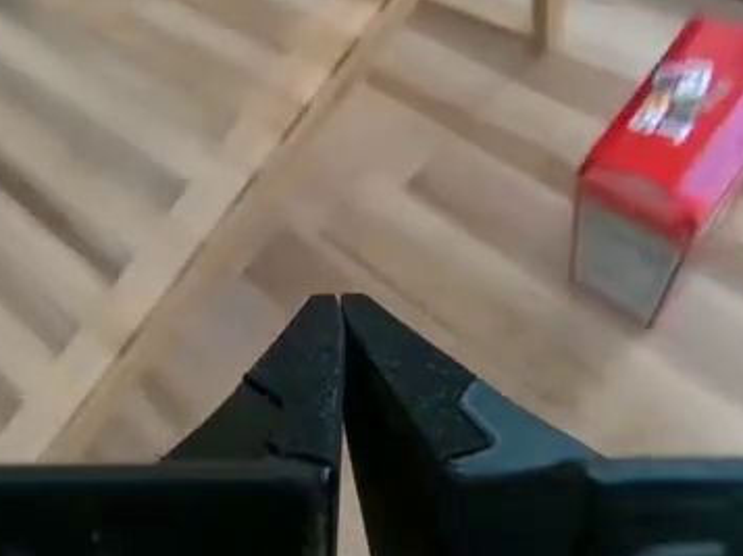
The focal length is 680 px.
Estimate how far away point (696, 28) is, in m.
0.224
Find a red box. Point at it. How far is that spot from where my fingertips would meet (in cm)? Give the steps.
Where the fingertips would meet: at (347, 320), depth ≈ 10.9 cm
Red box: at (677, 155), depth ≈ 20.9 cm
Ahead = object depth - fingertip depth = 20.9 - 10.9 = 10.0 cm
Right of the fingertips ≈ 11.2 cm
Down from the fingertips ≈ -3.4 cm
Distance = √(ahead² + right² + down²) = √(10.0² + 11.2² + (-3.4)²) = 15.4 cm
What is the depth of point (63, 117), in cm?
24.3
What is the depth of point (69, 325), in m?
0.209
